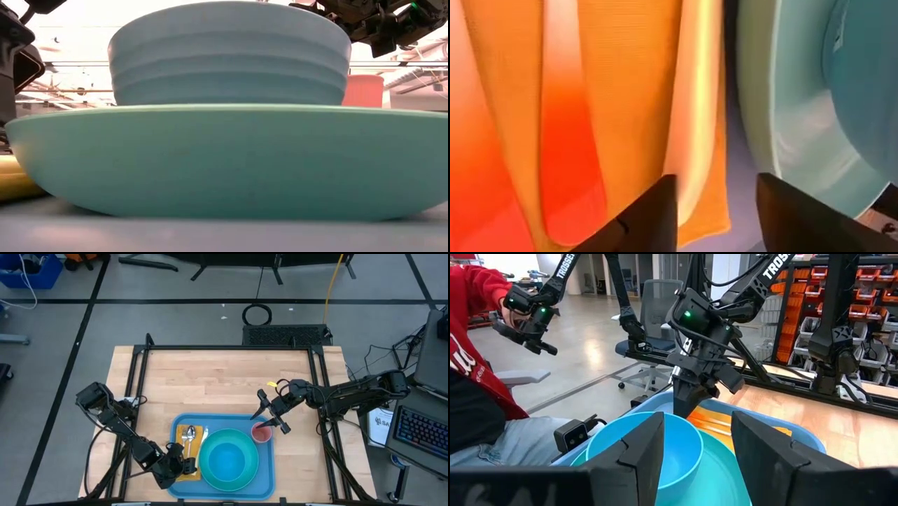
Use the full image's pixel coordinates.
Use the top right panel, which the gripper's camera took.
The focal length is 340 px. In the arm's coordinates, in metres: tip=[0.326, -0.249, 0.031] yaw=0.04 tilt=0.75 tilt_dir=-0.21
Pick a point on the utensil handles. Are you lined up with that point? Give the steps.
Utensil handles: at (571, 174)
Spot straight below the gripper: (693, 171)
Error right in the image ≈ -0.035 m
Error up in the image ≈ 0.005 m
Image right, in the arm's axes = (cos(yaw), sin(yaw)) = (cos(0.04), sin(0.04)) = (0.999, 0.040)
Image up, in the arm's axes = (-sin(yaw), cos(yaw)) = (-0.040, 0.999)
Move = error right * image right + error up * image up = -0.035 * (0.999, 0.040) + 0.005 * (-0.040, 0.999) = (-0.035, 0.004) m
New position = tip + move = (0.326, -0.249) + (-0.035, 0.004) = (0.291, -0.245) m
Length of the move = sqrt((-0.035)^2 + 0.004^2) = 0.035 m
Lined up (within 0.02 m)? 0.035 >= 0.02, so no
